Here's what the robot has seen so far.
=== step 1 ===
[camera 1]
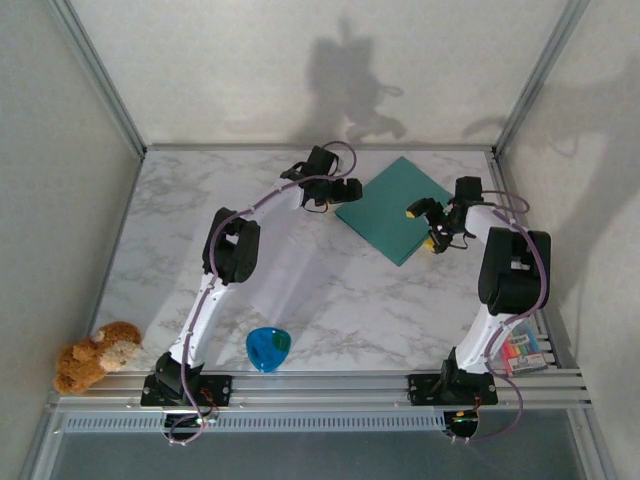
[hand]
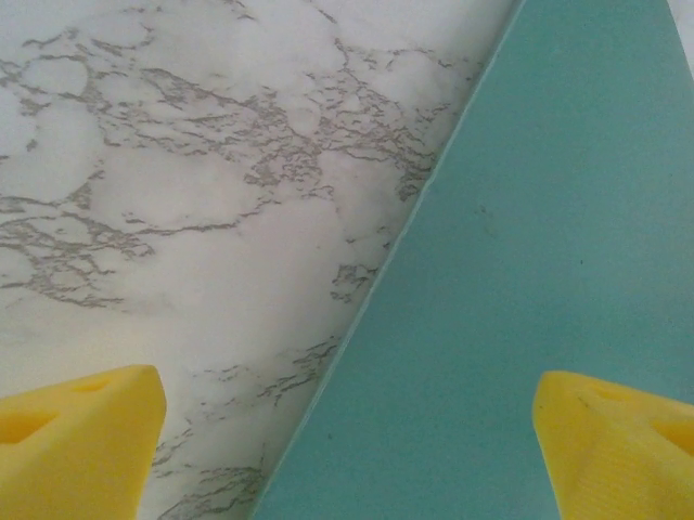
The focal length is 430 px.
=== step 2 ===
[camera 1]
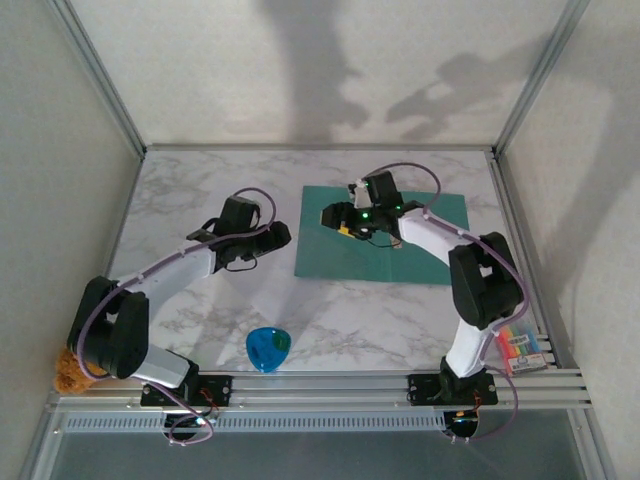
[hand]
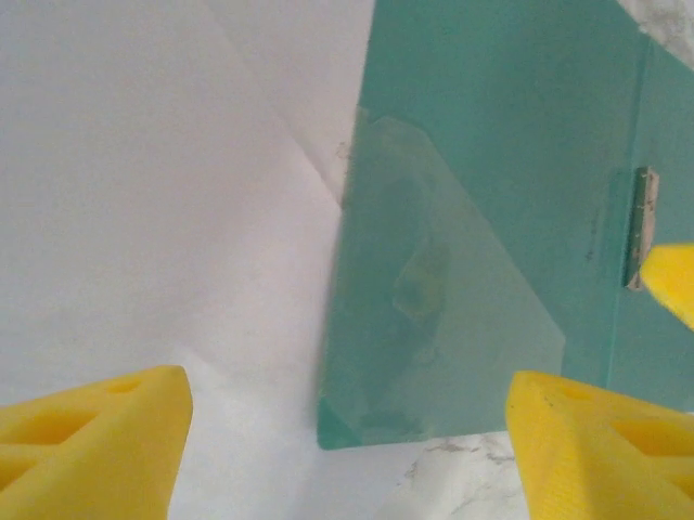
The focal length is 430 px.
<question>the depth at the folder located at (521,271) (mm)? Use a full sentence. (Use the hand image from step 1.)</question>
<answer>Measured from the camera, the folder located at (521,271) is 150 millimetres away.</answer>
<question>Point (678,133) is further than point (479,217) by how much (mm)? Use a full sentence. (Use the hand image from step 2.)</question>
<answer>The difference in camera distance, point (678,133) minus point (479,217), is 127 millimetres.</answer>
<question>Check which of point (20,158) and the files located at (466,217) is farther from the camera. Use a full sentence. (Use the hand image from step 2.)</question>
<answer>Checking point (20,158) against the files located at (466,217), the farther from the camera turns out to be the files located at (466,217).</answer>
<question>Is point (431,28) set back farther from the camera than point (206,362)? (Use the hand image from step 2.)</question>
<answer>Yes</answer>
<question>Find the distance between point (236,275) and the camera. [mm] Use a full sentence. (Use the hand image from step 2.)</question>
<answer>Seen from the camera, point (236,275) lies at a depth of 177 millimetres.</answer>
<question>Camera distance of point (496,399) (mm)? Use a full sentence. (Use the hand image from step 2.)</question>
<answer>From the lens, point (496,399) is about 265 millimetres away.</answer>
